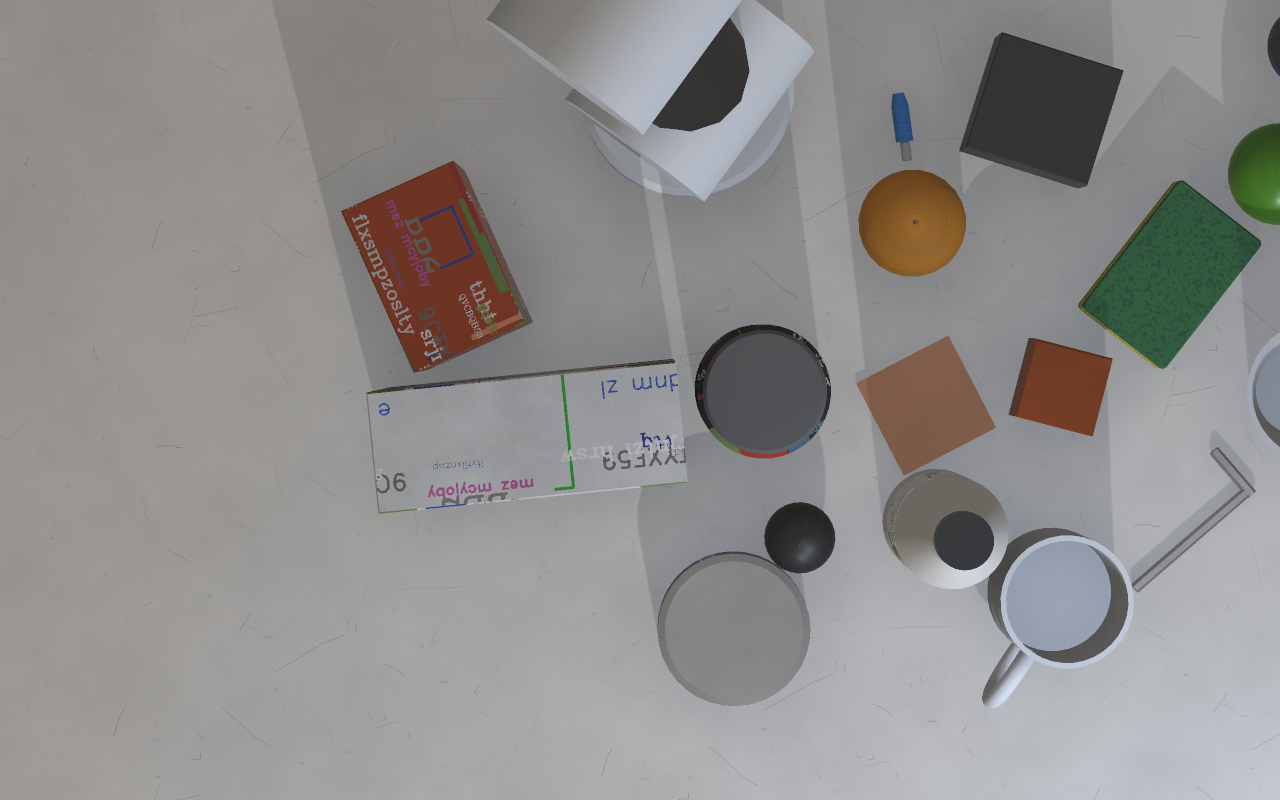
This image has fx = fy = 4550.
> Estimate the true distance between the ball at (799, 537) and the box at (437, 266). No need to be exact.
It comes to 0.3 m.
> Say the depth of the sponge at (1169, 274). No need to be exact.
About 2.5 m from the camera.
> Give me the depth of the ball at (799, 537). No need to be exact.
Close to 2.5 m.
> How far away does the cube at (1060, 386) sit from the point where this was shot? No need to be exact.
Around 2.5 m.
